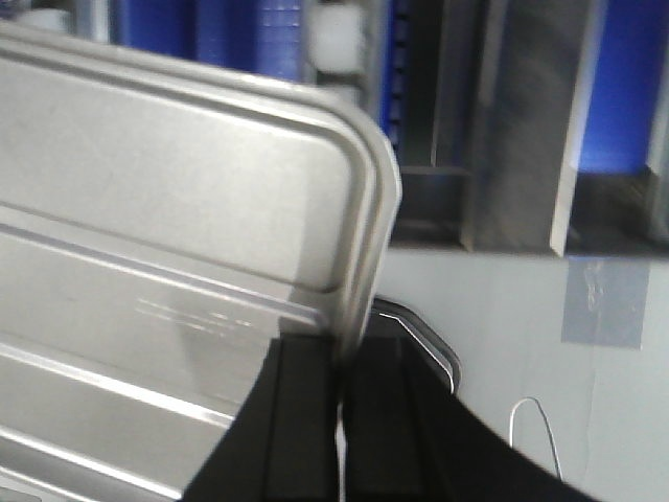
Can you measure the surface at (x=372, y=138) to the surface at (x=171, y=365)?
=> approx 9.0 cm
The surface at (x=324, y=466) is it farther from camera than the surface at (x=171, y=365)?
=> nope
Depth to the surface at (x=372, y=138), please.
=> 12.1 cm or so.
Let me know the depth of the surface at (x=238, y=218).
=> Around 13.5 cm.
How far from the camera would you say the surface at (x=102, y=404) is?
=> About 16.3 cm from the camera.
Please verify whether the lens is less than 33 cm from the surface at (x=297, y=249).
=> yep
